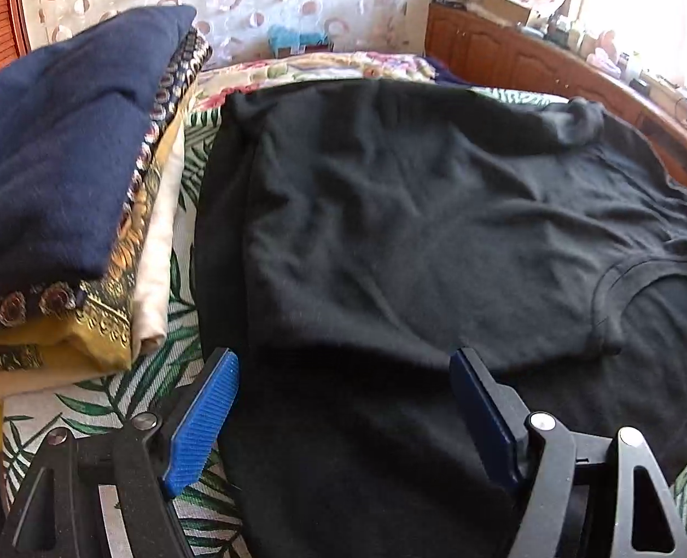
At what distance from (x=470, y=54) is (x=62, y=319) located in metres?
1.998

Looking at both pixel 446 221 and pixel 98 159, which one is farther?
pixel 446 221

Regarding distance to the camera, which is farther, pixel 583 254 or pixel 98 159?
pixel 583 254

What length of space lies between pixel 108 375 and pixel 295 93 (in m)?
0.226

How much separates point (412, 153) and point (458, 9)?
1.950 metres

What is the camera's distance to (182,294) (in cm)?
13.7

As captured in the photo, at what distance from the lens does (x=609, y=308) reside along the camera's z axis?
0.149 meters

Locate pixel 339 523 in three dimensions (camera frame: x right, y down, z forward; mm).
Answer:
(-1, 80, 89)

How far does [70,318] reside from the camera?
8.4 cm

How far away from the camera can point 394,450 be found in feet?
0.349

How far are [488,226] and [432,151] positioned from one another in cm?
6.7

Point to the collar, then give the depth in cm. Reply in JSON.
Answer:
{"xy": [620, 284], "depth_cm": 16.1}

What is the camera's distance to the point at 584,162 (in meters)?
0.242

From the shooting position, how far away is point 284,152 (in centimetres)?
19.4

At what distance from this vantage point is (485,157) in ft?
0.707

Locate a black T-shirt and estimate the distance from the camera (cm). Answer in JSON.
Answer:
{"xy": [434, 229], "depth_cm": 17.2}

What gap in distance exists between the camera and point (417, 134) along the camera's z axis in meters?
0.217

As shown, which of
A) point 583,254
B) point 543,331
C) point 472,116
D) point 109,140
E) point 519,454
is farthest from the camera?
point 472,116

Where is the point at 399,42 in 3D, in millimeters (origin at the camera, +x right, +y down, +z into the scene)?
(343, -1436, 1681)
